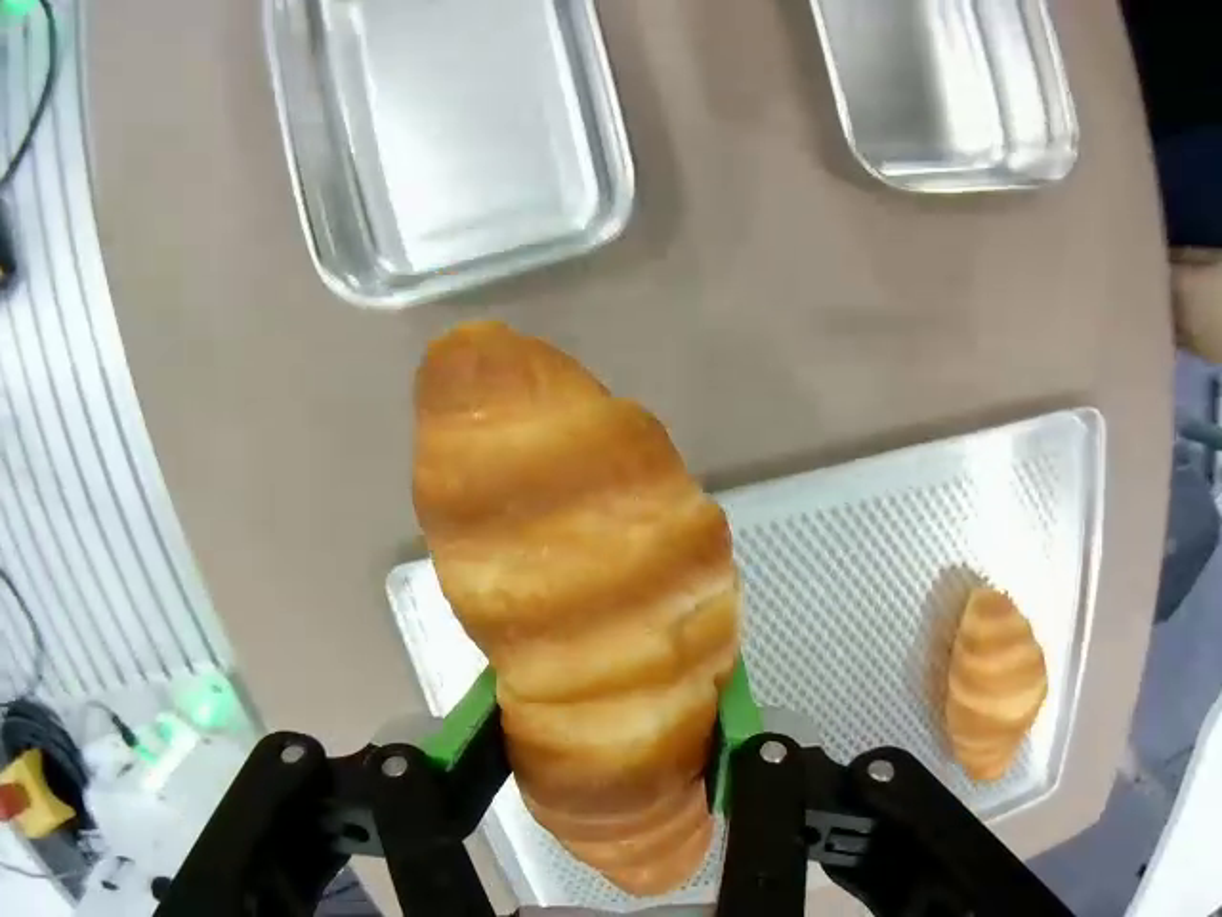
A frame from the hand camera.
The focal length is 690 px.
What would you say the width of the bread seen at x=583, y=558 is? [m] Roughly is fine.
0.05m
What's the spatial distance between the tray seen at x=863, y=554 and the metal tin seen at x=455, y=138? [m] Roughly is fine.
0.29m
